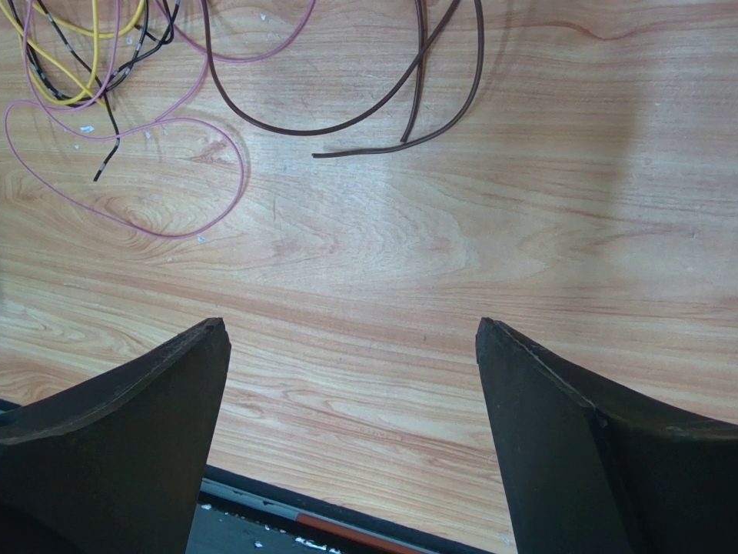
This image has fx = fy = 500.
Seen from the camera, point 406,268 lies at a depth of 8.4 inches.
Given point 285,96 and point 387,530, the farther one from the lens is point 387,530.
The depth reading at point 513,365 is 4.5 inches.
